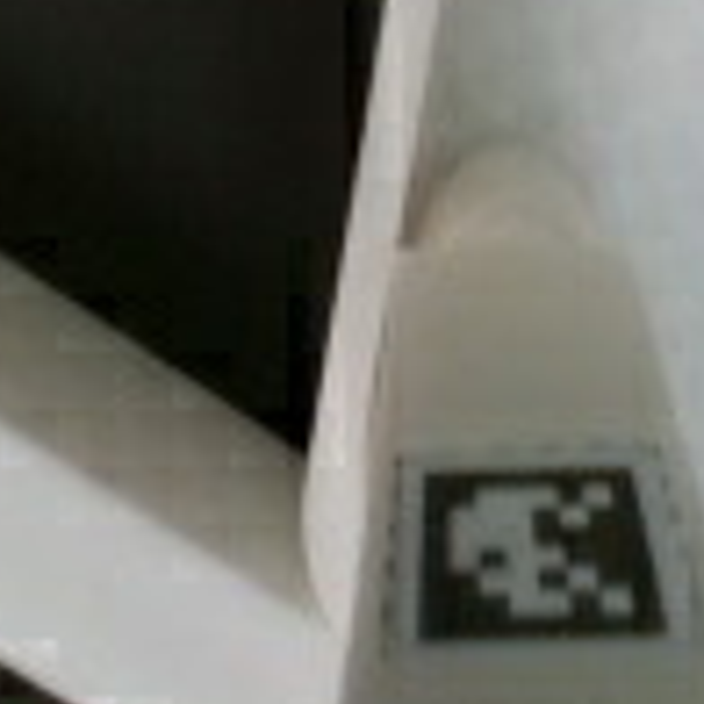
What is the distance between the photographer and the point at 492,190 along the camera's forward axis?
16.0 centimetres

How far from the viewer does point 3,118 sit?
18.3 centimetres

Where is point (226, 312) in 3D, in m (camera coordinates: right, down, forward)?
(-0.020, -0.003, 0.185)

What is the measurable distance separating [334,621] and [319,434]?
0.60 inches

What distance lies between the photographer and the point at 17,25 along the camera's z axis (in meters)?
0.18

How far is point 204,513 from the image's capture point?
16.5 cm

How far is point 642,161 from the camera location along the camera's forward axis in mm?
171

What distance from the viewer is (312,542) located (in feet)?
0.53

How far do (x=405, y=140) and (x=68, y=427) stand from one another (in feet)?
0.18

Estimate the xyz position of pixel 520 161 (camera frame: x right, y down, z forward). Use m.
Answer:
(0.025, -0.016, 0.169)

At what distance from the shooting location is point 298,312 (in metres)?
0.18

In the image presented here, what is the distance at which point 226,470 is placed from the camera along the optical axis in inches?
6.80

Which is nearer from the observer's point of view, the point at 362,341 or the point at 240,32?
the point at 362,341

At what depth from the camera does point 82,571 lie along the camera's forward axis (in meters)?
0.16

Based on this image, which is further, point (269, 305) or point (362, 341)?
point (269, 305)

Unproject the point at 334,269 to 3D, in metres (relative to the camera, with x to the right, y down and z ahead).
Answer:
(-0.003, -0.007, 0.181)

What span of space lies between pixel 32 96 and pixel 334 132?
0.05m

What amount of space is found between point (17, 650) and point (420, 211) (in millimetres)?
68

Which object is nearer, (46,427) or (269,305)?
(46,427)

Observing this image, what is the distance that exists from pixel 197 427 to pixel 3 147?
0.04m
